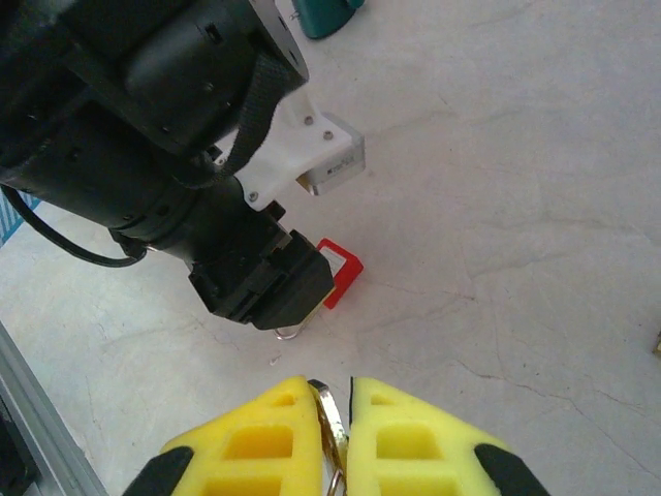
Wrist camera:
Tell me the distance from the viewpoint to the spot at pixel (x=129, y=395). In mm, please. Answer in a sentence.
From the viewpoint of this photo, the spot at pixel (x=129, y=395) is 369 millimetres away.
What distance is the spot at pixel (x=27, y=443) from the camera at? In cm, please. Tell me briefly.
The spot at pixel (x=27, y=443) sits 38.5 centimetres from the camera.
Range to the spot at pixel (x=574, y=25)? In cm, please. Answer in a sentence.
The distance from the camera to the spot at pixel (x=574, y=25) is 36.6 centimetres.
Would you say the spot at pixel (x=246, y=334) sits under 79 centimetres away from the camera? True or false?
True.
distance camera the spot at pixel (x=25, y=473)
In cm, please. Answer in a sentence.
The camera is separated from the spot at pixel (x=25, y=473) by 36.1 centimetres.
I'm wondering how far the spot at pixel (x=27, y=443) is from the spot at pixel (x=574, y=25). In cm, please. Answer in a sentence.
As the crow flies, the spot at pixel (x=574, y=25) to the spot at pixel (x=27, y=443) is 64.4 centimetres.
